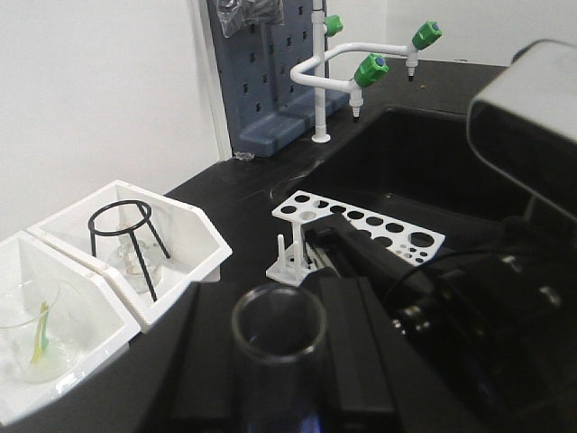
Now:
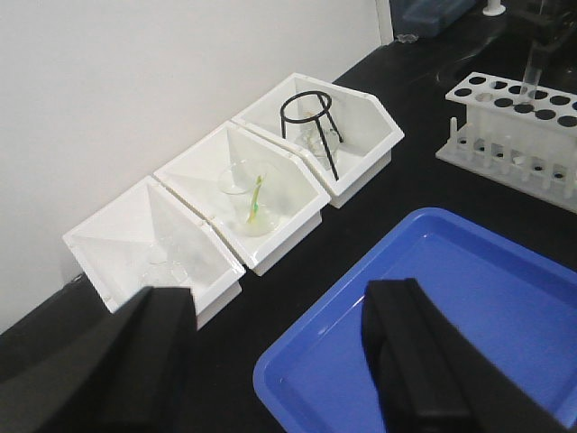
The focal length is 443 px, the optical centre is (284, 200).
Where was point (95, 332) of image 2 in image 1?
on the gripper
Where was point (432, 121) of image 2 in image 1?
[264, 237]
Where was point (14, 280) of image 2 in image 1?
out of view
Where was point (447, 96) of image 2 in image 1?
[274, 213]
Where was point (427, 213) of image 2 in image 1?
hidden
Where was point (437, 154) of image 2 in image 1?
[267, 273]
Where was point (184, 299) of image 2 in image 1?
on the gripper
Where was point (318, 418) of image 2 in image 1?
out of view
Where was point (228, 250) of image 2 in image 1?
out of view
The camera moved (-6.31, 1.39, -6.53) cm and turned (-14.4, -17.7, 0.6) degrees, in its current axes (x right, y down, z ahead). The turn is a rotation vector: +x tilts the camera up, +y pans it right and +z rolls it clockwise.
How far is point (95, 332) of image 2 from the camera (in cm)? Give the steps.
Same point in image 1: it moves with the camera, so can't triangulate
Estimated depth ≈ 8.8 cm
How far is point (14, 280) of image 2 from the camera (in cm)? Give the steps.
Same point in image 1: out of view, so can't triangulate
Estimated depth ≈ 69.4 cm
